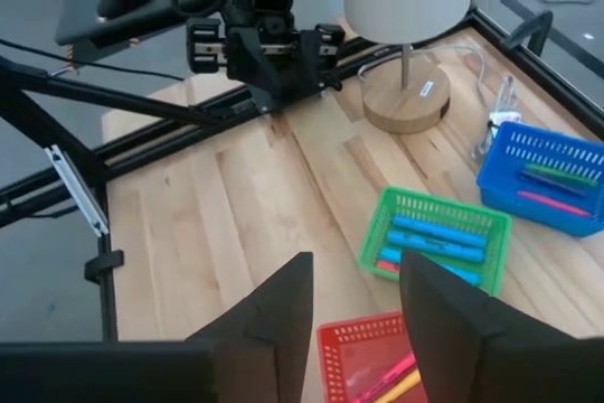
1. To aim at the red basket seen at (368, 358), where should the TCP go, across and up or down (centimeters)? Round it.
right 4cm / down 26cm
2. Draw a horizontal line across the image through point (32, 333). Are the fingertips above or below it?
above
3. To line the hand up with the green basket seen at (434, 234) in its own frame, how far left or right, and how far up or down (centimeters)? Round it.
right 13cm / down 14cm
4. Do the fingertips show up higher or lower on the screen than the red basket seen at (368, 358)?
higher
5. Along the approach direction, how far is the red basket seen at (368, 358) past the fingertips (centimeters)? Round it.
around 23cm
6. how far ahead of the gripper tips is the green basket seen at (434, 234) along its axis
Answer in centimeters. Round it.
around 32cm
